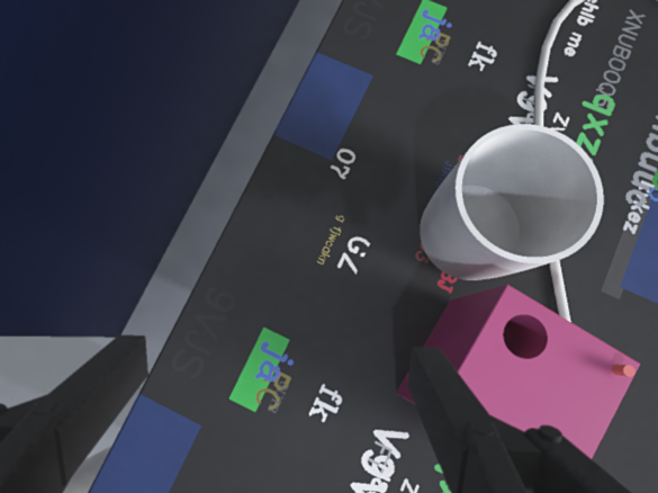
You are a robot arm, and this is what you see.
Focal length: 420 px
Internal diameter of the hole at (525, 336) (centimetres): 2.0
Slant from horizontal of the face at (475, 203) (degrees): 0
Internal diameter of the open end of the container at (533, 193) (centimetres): 6.5
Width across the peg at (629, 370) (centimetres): 0.5
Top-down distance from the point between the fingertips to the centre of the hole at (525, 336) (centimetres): 11.0
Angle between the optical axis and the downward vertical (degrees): 13
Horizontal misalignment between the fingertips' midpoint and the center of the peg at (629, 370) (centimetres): 14.9
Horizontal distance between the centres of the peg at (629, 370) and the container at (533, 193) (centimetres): 8.9
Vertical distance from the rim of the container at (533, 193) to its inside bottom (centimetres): 7.1
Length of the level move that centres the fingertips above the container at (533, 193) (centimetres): 14.1
